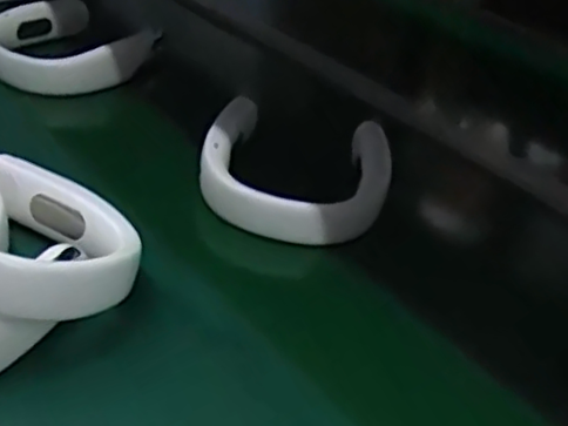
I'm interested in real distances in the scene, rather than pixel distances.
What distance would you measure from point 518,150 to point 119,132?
1.029 meters

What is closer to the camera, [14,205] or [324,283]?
[14,205]

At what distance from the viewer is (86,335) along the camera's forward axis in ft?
1.731

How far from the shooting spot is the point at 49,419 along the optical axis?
1.568 ft

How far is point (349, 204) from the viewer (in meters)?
0.714

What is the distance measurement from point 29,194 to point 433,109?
1115mm

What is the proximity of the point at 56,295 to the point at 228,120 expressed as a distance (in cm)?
35.5

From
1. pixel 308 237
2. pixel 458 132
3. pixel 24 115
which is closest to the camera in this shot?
pixel 308 237

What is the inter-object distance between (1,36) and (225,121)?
1.221ft

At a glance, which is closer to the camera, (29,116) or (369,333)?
(369,333)

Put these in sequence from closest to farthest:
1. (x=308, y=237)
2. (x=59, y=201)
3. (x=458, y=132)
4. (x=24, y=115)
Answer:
1. (x=59, y=201)
2. (x=308, y=237)
3. (x=24, y=115)
4. (x=458, y=132)

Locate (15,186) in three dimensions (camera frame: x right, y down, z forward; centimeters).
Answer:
(-22.8, -2.3, 62.4)

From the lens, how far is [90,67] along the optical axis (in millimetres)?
910

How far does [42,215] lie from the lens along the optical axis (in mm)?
614

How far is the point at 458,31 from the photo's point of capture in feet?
4.625

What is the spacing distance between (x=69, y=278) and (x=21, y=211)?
6.29 inches

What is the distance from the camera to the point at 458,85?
1.526 meters

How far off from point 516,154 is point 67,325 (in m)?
1.384

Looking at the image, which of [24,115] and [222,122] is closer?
[222,122]

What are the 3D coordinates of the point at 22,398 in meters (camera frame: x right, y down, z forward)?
(-0.173, 0.124, 0.483)

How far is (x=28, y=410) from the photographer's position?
1.569 feet

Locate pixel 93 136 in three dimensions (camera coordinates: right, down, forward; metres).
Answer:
(-0.245, -0.098, 0.958)

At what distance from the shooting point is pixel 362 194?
72.1 cm
